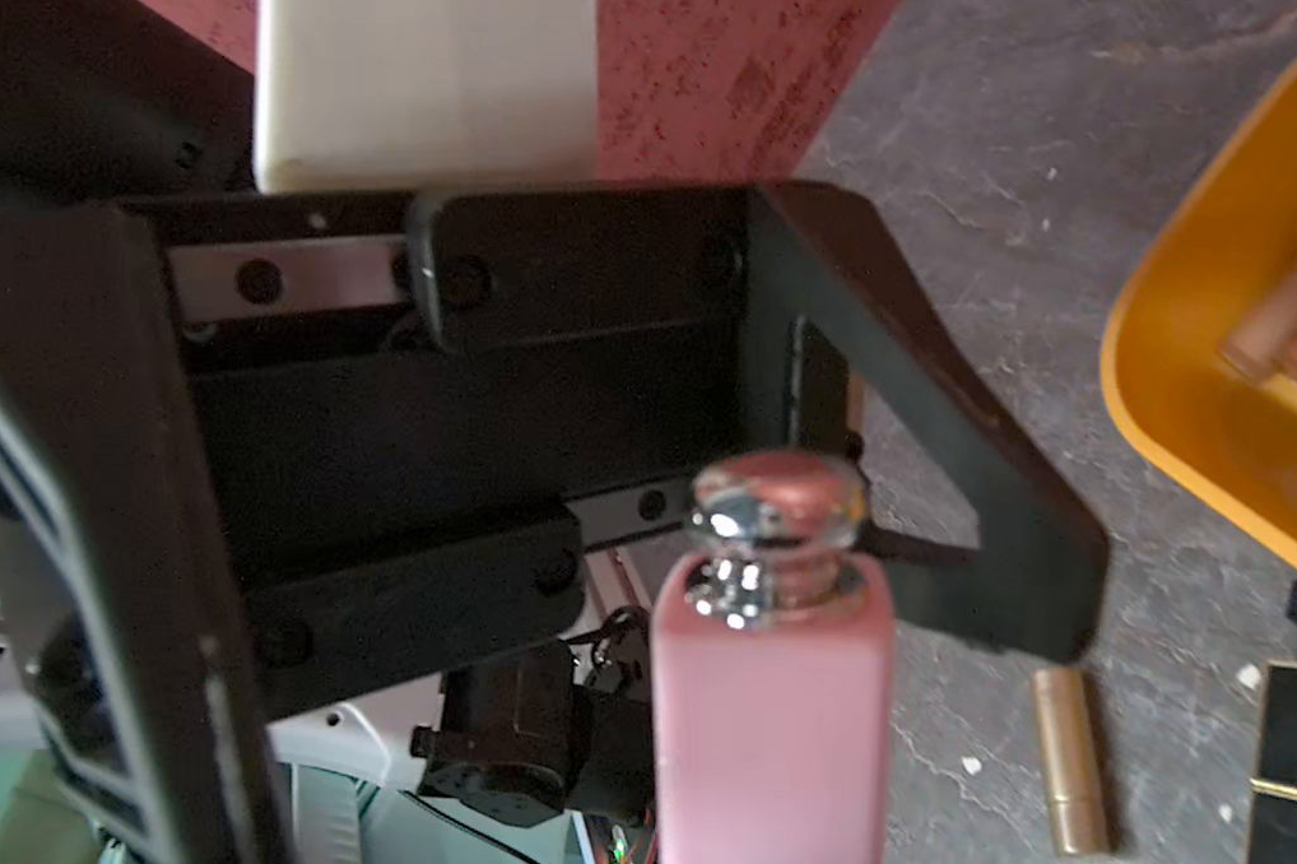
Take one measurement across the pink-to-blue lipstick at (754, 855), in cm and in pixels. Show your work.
True size ~ 1.9 cm
Opposite edges: (658, 855), (882, 855)
Size in the image = 882 - 658 = 224 px
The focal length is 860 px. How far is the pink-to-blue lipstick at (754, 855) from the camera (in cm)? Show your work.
Distance = focal length * true size / size in the image = 860 * 1.9 / 224 = 7.3 cm
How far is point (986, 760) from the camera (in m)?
0.36
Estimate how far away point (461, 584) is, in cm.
13.2
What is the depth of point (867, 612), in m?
0.07
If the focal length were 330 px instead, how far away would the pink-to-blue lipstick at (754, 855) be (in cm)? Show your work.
Distance = focal length * true size / size in the image = 330 * 1.9 / 224 = 2.8 cm
